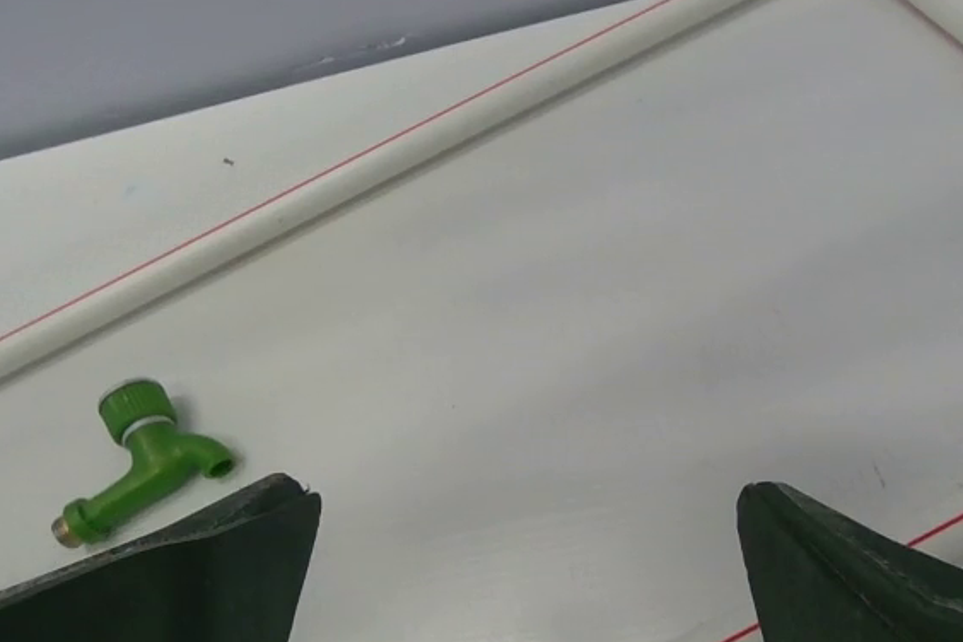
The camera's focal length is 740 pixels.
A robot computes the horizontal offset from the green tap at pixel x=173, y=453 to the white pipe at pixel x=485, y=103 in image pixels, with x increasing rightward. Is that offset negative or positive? positive
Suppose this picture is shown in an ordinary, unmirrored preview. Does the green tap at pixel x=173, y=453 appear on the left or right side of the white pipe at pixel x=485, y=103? left
